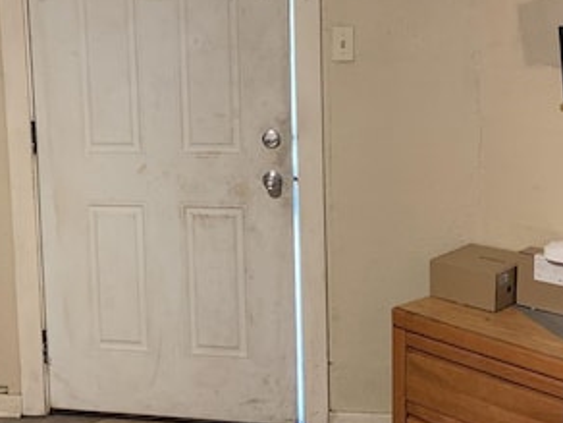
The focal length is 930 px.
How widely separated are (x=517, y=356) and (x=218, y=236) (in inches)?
41.1

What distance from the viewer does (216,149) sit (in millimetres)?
3064

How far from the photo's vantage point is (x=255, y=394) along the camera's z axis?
325cm

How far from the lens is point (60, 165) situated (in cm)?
313

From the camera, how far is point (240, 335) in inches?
126

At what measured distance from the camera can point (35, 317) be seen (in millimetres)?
3232

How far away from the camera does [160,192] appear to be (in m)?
3.12

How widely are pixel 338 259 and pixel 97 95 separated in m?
0.97

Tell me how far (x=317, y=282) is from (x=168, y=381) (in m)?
0.64

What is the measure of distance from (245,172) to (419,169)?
556mm

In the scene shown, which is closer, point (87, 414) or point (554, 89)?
point (554, 89)

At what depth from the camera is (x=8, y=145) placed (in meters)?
3.10

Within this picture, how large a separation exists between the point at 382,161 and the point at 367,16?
468 mm

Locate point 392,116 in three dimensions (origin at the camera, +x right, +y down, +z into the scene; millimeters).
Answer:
(352, -305, 3022)

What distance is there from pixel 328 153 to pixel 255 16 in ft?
1.65

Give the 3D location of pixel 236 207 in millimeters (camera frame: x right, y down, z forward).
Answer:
(-152, -14, 3104)

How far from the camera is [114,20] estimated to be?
3.00m

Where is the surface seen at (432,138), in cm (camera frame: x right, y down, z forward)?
(48, -24, 304)

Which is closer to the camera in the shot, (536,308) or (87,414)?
(536,308)

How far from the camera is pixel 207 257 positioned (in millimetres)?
3155
